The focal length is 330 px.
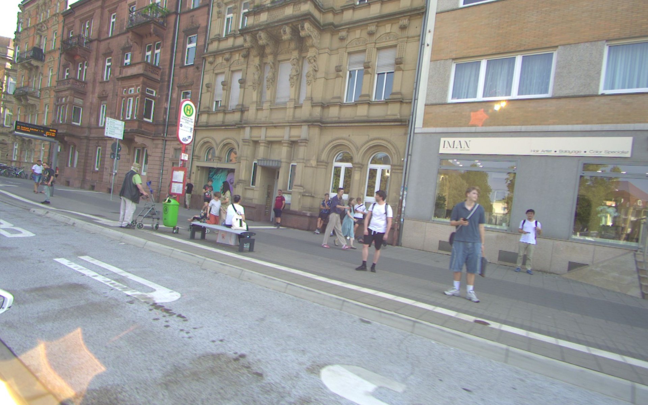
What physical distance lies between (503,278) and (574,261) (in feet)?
11.0

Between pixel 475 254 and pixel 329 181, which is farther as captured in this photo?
pixel 329 181

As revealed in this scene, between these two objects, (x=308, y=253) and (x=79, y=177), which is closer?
(x=308, y=253)

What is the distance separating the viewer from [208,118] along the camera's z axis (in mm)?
19826

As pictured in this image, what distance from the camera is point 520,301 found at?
625 cm

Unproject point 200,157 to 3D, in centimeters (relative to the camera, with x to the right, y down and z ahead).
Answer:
(-756, -314, 2025)

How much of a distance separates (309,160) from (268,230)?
12.7ft

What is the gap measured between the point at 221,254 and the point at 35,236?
166 inches

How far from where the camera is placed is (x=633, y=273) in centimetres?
869

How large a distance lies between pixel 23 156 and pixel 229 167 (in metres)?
32.7

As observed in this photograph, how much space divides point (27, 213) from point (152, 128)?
1299 centimetres

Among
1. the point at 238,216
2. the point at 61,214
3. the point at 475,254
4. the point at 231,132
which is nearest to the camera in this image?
the point at 475,254

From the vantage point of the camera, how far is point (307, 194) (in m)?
15.2

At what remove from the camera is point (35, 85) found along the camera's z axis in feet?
116

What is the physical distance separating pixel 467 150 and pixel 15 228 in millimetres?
13310

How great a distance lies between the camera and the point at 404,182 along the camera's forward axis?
1312cm

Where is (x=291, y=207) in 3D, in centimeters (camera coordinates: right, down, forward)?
(-160, -18, 1545)

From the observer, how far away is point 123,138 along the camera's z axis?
23.2 metres

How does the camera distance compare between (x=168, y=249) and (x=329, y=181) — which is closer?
(x=168, y=249)

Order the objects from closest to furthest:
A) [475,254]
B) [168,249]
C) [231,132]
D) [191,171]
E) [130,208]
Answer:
[475,254] < [168,249] < [130,208] < [231,132] < [191,171]

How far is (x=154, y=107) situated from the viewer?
2224 centimetres

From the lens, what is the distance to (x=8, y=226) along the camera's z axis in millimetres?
8014

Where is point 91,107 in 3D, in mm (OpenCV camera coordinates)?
(-19514, -8346, 27746)
